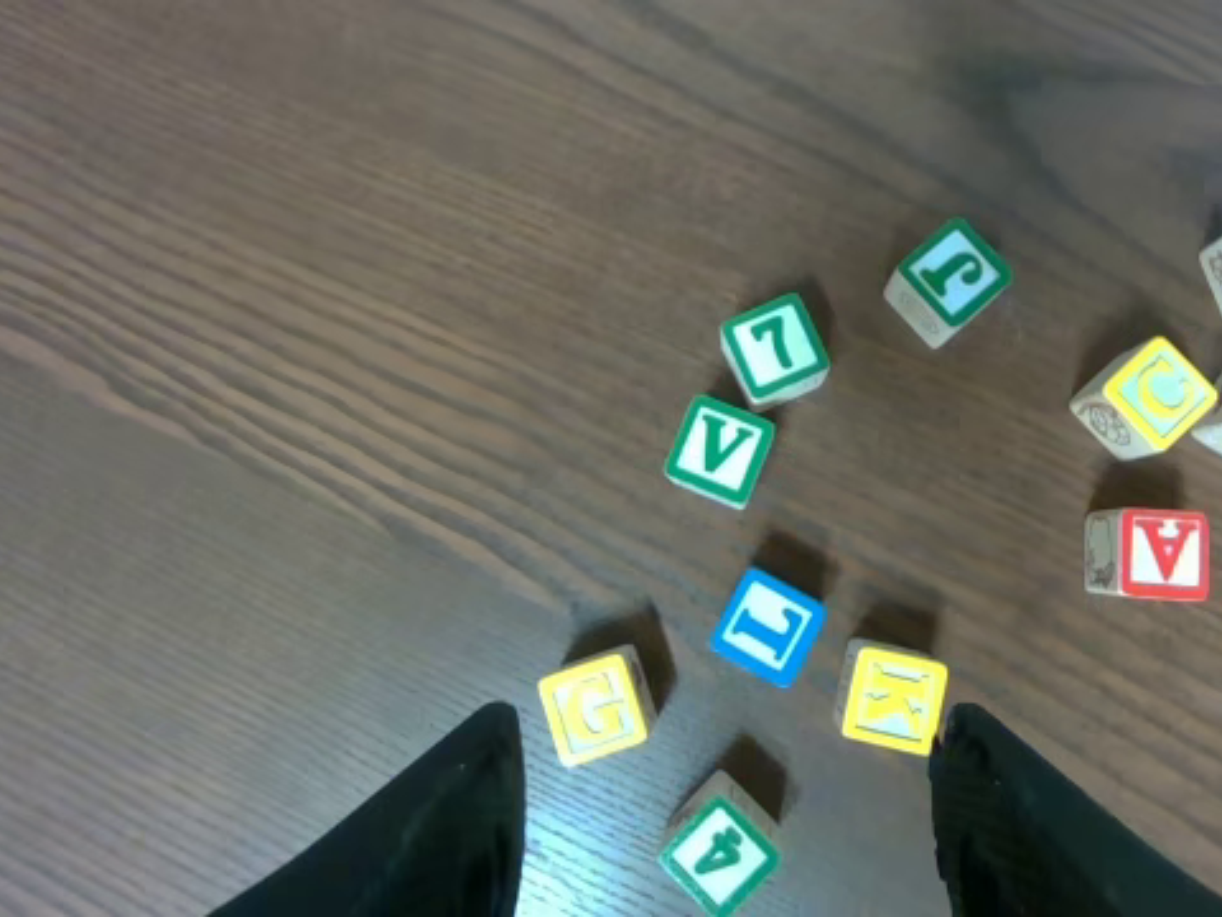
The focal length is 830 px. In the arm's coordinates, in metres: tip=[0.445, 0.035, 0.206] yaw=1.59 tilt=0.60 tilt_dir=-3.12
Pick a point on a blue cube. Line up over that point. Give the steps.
Blue cube: at (762, 638)
Where the gripper would land: (719, 639)
Gap right in the image ≈ 0.014 m
Gap up in the image ≈ 0.001 m
Image right, in the arm's axes = (cos(yaw), sin(yaw)) = (cos(1.59), sin(1.59)) = (-0.019, 1.000)
Image up, in the arm's axes = (-sin(yaw), cos(yaw)) = (-1.000, -0.019)
Move = gap right × image right + gap up × image up = 0.014 × (-0.019, 1.000) + 0.001 × (-1.000, -0.019) = (-0.001, 0.014) m
Target = tip + move = (0.445, 0.035) + (-0.001, 0.014) = (0.444, 0.049) m
Distance to move = √((-0.001)² + 0.014²) = 0.014 m
Already lined up (within 0.02 m)? 0.014 < 0.02, so yes
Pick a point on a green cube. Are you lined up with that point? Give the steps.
Green cube: at (719, 857)
Where the gripper would land: (719, 639)
Gap right in the image ≈ 0.001 m
Gap up in the image ≈ -0.069 m
Image right, in the arm's axes = (cos(yaw), sin(yaw)) = (cos(1.59), sin(1.59)) = (-0.019, 1.000)
Image up, in the arm's axes = (-sin(yaw), cos(yaw)) = (-1.000, -0.019)
Move = gap right × image right + gap up × image up = 0.001 × (-0.019, 1.000) + (-0.069) × (-1.000, -0.019) = (0.069, 0.002) m
Target = tip + move = (0.445, 0.035) + (0.069, 0.002) = (0.514, 0.037) m
Distance to move = √(0.069² + 0.002²) = 0.069 m
Lined up (within 0.02 m)? 0.069 ≥ 0.02, so no
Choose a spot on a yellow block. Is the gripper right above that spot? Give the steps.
Yellow block: at (594, 696)
Where the gripper would land: (719, 639)
Gap right in the image ≈ -0.041 m
Gap up in the image ≈ -0.019 m
Image right, in the arm's axes = (cos(yaw), sin(yaw)) = (cos(1.59), sin(1.59)) = (-0.019, 1.000)
Image up, in the arm's axes = (-sin(yaw), cos(yaw)) = (-1.000, -0.019)
Move = gap right × image right + gap up × image up = -0.041 × (-0.019, 1.000) + (-0.019) × (-1.000, -0.019) = (0.020, -0.041) m
Target = tip + move = (0.445, 0.035) + (0.020, -0.041) = (0.465, -0.006) m
Distance to move = √(0.020² + (-0.041)²) = 0.046 m
Lined up (within 0.02 m)? 0.046 ≥ 0.02, so no
